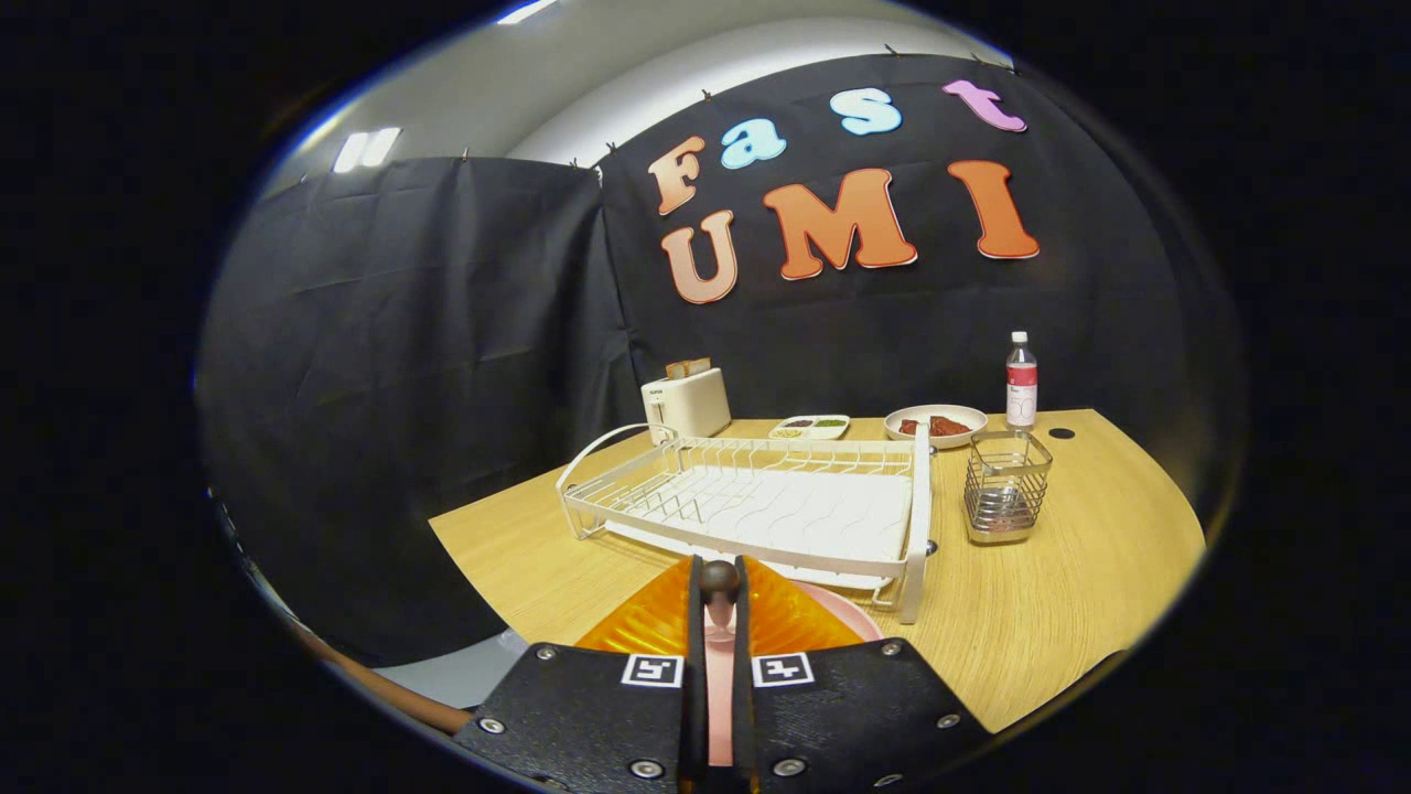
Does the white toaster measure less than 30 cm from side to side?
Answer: yep
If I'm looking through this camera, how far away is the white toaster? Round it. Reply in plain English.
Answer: Approximately 71 cm.
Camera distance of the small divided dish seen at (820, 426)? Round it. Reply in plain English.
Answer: The depth is 68 cm.
